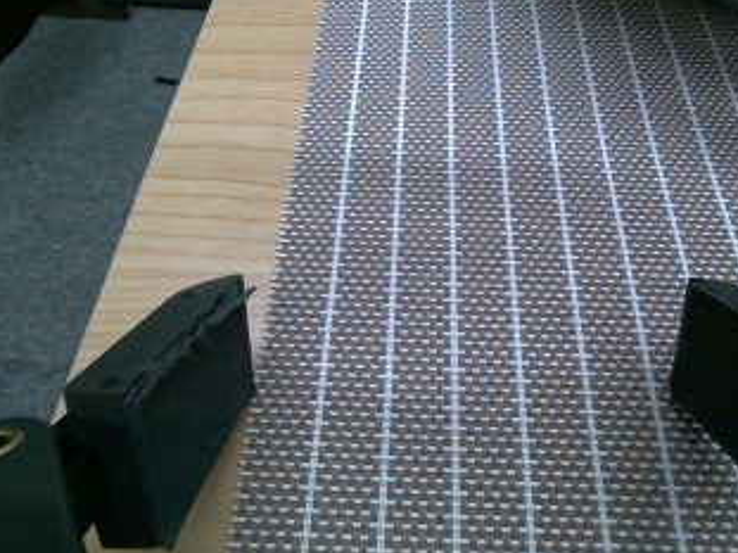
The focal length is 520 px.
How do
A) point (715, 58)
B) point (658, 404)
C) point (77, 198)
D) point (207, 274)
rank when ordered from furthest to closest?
point (77, 198) > point (715, 58) > point (207, 274) > point (658, 404)

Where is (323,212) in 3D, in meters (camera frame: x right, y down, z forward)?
(-0.010, -0.015, 0.120)

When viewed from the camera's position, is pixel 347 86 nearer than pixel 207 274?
No

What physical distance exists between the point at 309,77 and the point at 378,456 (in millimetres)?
101

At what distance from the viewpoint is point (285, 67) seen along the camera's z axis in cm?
14.4

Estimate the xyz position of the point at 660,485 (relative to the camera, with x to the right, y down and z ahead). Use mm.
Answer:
(52, 37, 86)

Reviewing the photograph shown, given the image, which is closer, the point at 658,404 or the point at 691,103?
the point at 658,404

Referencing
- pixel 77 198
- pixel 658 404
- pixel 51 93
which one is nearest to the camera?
pixel 658 404

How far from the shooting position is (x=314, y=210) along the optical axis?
0.12m

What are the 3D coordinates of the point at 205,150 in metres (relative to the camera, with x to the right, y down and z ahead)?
(-0.040, -0.031, 0.132)

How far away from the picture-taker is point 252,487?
9.3 cm

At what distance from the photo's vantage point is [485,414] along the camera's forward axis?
0.313ft

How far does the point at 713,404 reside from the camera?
7.5cm

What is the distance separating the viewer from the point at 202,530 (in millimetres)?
90

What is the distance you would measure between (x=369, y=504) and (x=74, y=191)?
1041 millimetres

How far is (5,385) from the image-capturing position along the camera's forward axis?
80.4cm

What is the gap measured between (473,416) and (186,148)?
0.10 m

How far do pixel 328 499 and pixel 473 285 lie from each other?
0.165 feet

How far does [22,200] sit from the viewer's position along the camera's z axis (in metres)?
0.97

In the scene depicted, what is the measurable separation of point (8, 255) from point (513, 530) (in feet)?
3.41

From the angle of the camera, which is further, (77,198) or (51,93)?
(51,93)

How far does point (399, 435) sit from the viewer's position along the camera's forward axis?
3.73 inches

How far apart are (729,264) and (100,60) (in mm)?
1291
